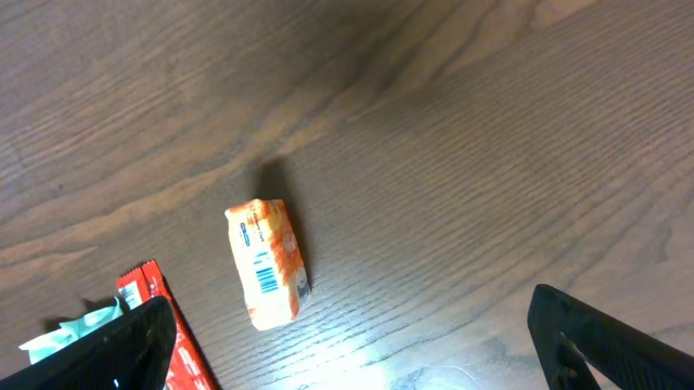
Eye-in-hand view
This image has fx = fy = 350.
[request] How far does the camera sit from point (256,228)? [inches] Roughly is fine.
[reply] It's about 8 in away.
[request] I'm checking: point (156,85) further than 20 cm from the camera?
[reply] yes
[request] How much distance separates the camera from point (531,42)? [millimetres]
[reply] 245 mm or so.
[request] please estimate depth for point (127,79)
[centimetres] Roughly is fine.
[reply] Estimated at 27 cm.
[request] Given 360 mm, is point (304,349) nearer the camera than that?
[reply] yes
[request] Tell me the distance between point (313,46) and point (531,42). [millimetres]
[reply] About 154 mm, straight-line.
